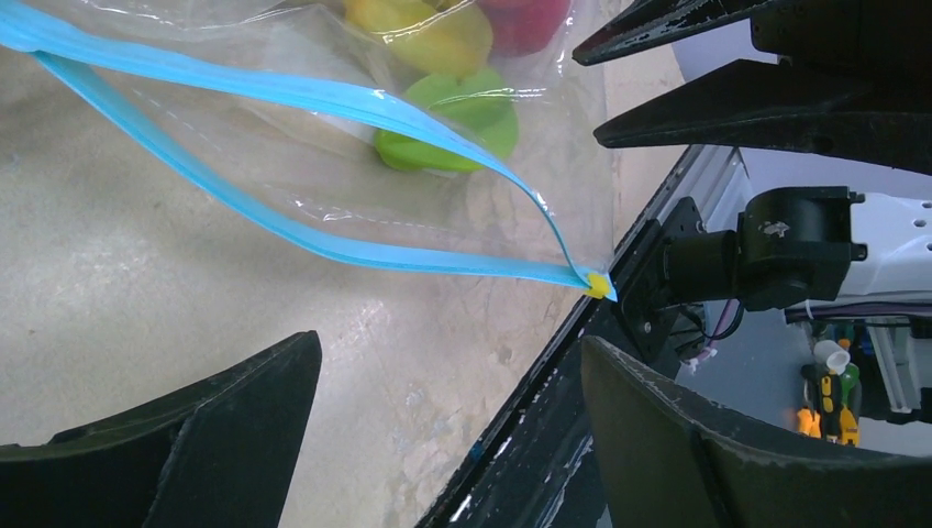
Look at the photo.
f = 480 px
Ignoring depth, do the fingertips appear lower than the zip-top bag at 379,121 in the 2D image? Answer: Yes.
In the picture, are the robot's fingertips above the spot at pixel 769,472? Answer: Yes.
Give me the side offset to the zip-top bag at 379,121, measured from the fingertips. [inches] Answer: From here, 0.8 in to the left.
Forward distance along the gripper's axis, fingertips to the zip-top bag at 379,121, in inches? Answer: Roughly 2.0 in.
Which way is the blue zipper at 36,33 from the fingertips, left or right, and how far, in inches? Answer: Should be 4.0 in to the left.
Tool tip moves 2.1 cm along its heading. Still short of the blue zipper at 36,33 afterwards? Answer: Yes
